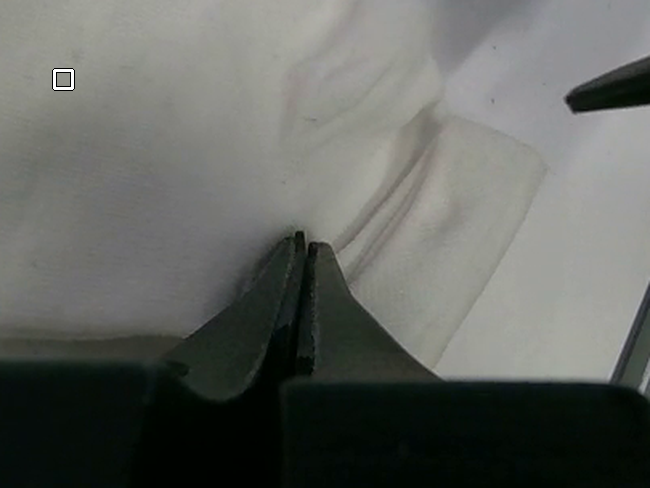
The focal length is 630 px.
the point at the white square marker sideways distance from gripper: Left by 5.0 cm
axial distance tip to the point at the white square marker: 1.5 cm
